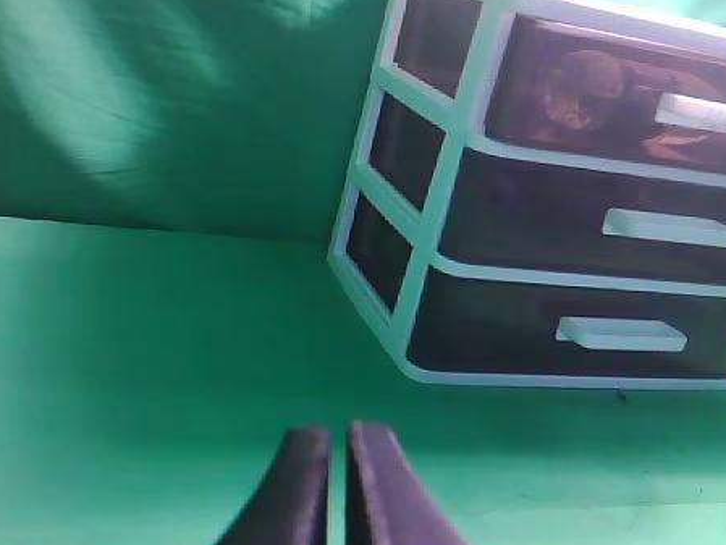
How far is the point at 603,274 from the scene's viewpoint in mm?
641

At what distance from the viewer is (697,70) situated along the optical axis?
57.8cm

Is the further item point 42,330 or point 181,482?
point 42,330

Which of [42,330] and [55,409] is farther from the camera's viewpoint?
[42,330]

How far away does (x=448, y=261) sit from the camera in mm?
595

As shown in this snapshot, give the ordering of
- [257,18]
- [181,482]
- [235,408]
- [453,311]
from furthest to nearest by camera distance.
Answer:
1. [257,18]
2. [453,311]
3. [235,408]
4. [181,482]

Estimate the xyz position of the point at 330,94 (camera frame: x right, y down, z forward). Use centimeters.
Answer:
(-3.1, -16.9, 75.6)

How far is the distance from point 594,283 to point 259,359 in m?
0.27

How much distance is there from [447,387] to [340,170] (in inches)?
10.58

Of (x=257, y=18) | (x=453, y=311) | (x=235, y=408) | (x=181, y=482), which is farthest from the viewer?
(x=257, y=18)

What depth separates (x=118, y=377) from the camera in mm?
533

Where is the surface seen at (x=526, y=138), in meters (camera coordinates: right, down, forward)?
(0.113, -0.093, 0.560)

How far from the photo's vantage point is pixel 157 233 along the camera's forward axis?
2.495ft

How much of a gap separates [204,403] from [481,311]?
0.738 ft

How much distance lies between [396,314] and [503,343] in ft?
0.29

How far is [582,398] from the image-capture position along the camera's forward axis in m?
0.67

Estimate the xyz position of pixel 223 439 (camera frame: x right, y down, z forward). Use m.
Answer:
(-0.088, 0.105, 0.500)

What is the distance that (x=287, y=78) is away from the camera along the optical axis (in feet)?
2.42

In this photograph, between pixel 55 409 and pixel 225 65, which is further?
pixel 225 65

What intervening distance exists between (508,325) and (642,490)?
15.2 cm

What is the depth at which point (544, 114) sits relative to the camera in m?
0.56

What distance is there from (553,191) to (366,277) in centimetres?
20.8

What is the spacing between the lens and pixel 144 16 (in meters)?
0.67
